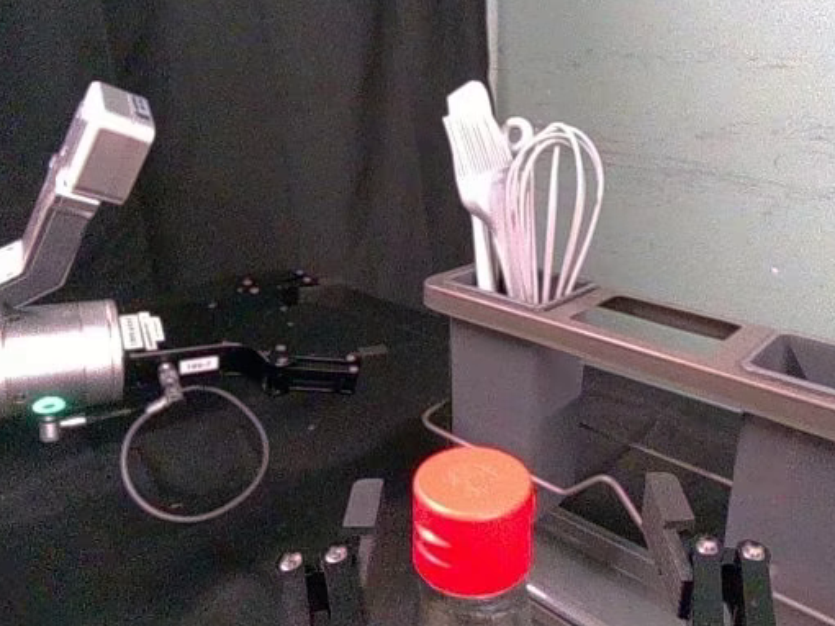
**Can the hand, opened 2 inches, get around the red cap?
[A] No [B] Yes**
[B] Yes

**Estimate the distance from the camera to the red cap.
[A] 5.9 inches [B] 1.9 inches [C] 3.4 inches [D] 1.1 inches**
[A] 5.9 inches

